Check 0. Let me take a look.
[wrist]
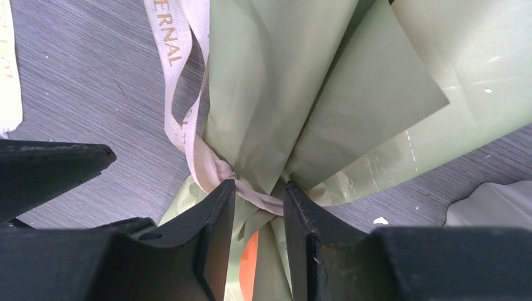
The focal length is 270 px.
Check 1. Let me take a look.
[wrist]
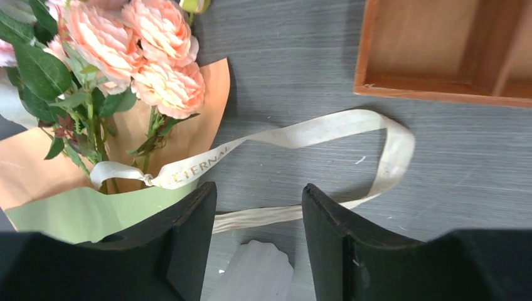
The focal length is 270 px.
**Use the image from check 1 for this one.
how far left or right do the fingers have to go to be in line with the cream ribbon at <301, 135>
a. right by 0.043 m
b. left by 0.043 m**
a

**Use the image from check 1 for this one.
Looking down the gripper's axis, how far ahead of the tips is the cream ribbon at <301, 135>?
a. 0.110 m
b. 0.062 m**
a

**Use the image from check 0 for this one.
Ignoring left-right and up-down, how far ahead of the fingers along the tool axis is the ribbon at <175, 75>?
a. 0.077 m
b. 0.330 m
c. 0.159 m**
a

